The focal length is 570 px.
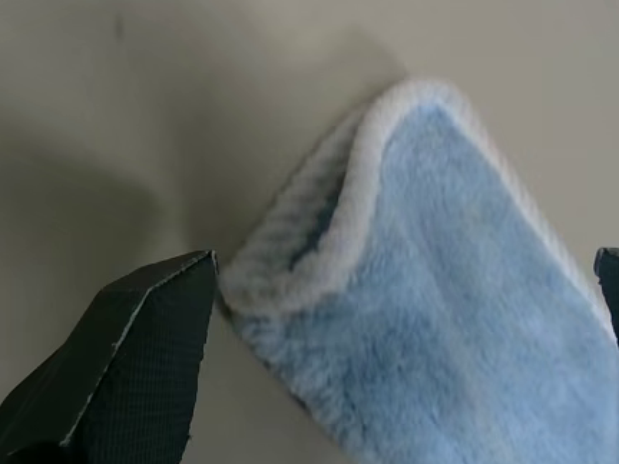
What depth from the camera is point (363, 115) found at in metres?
0.150

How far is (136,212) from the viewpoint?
0.344 ft

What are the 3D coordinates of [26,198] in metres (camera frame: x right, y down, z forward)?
(-0.045, -0.005, 0.094)

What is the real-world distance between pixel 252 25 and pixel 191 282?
7.2 centimetres

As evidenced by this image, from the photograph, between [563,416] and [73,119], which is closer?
[73,119]

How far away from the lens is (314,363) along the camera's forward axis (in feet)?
0.393

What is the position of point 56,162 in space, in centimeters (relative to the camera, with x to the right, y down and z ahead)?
(-4.2, -1.2, 9.8)

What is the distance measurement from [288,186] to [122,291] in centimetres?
5.8

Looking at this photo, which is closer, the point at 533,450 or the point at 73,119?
the point at 73,119

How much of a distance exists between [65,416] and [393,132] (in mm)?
111

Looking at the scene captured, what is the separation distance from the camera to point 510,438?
0.160 metres

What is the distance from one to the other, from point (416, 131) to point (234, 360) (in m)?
0.085

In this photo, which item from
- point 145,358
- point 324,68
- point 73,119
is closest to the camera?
point 145,358

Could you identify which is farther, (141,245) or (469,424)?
(469,424)

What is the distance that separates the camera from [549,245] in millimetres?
195

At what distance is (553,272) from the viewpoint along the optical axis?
7.57 inches

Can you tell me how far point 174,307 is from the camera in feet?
0.275

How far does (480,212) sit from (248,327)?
9.3cm

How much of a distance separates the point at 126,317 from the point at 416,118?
0.111 m

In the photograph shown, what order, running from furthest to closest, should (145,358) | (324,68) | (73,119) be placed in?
1. (324,68)
2. (73,119)
3. (145,358)

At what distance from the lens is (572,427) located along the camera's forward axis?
0.182 metres

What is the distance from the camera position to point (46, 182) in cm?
9.6

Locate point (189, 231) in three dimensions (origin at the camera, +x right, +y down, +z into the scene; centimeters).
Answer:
(-2.3, 0.0, 11.1)
